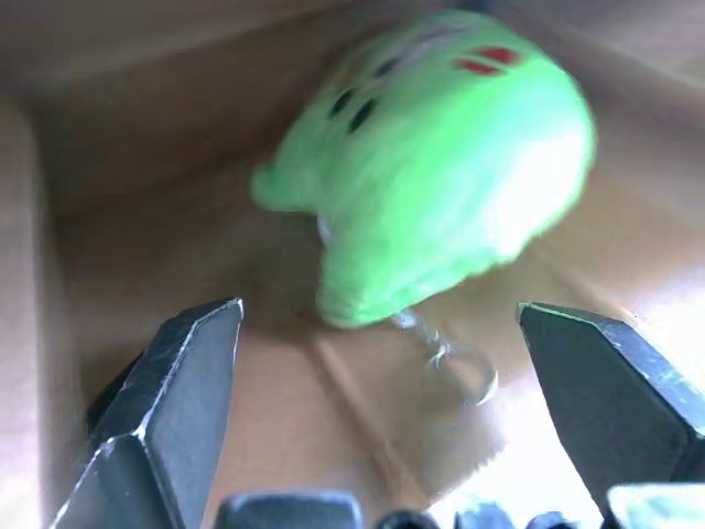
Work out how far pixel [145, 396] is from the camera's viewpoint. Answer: 6.3cm
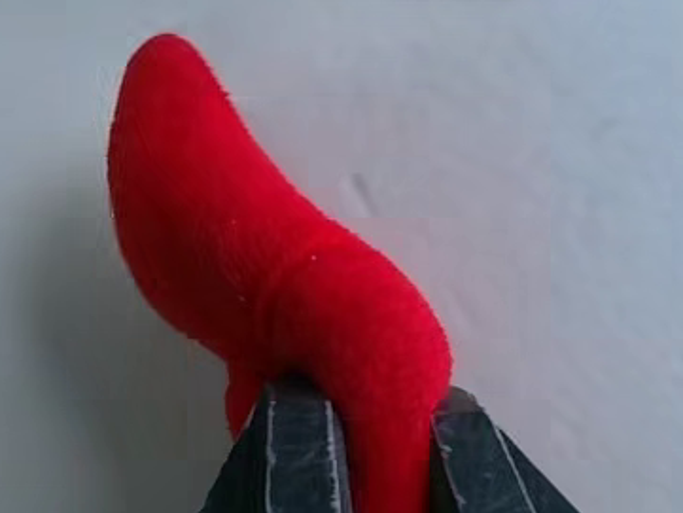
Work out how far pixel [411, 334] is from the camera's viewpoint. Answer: 8.0cm
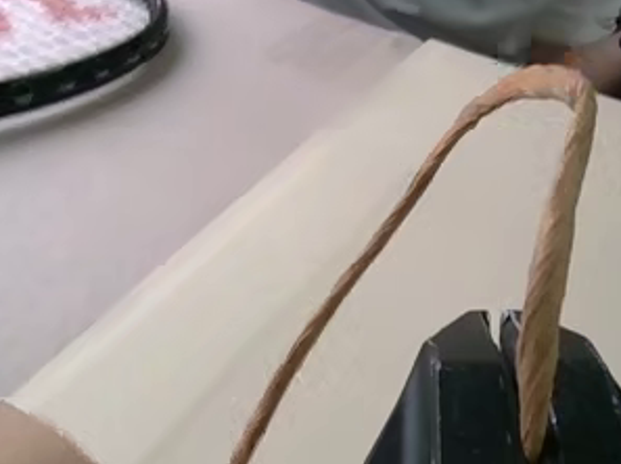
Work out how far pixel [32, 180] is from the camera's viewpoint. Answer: 39.0cm
